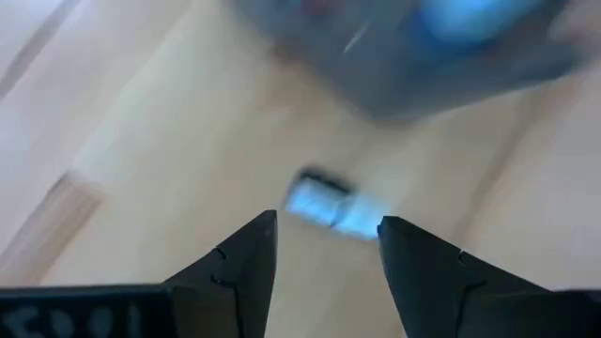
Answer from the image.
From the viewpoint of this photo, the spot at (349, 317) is 135 millimeters away.
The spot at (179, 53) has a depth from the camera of 143 millimeters.
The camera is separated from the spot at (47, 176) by 138 millimeters.
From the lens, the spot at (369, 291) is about 136 millimeters away.
